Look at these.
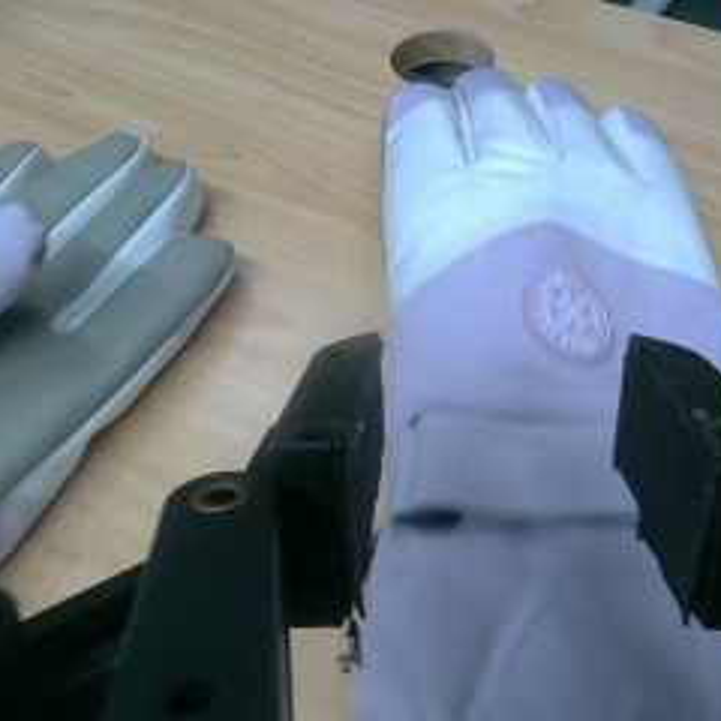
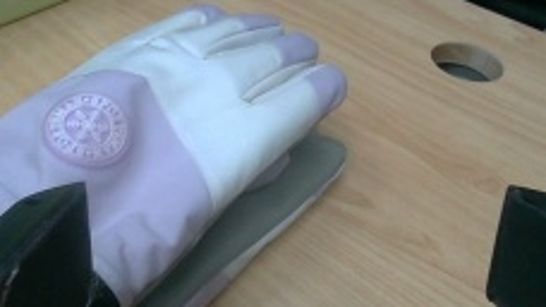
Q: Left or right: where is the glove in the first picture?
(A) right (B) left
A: A
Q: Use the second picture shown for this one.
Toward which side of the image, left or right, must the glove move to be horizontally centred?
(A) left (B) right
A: B
